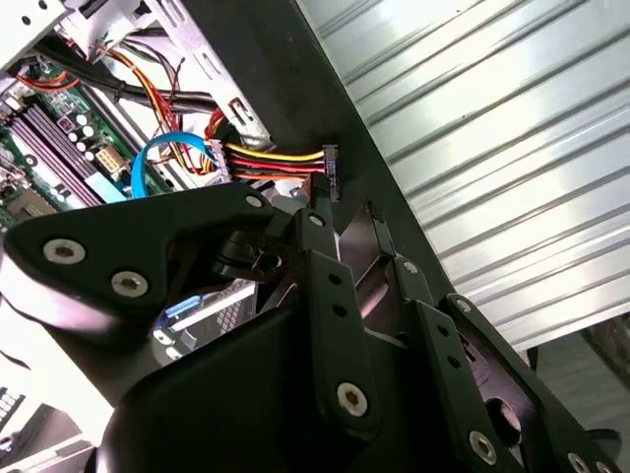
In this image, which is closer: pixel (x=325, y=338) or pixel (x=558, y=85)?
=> pixel (x=325, y=338)
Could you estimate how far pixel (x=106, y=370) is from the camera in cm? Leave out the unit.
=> 6.7
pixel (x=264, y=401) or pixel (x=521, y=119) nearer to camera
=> pixel (x=264, y=401)
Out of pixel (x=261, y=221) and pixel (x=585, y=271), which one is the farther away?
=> pixel (x=585, y=271)
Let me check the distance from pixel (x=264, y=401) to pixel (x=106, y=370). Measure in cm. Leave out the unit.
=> 2.8
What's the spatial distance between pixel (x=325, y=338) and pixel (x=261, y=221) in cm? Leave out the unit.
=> 4.6
